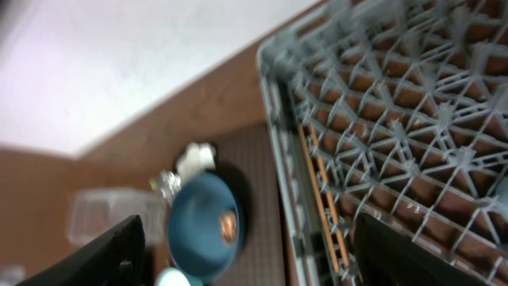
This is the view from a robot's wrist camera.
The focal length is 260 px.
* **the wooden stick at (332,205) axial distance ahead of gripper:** 24.8 centimeters
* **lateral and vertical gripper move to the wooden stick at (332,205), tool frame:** right 12.2 centimeters / down 18.2 centimeters
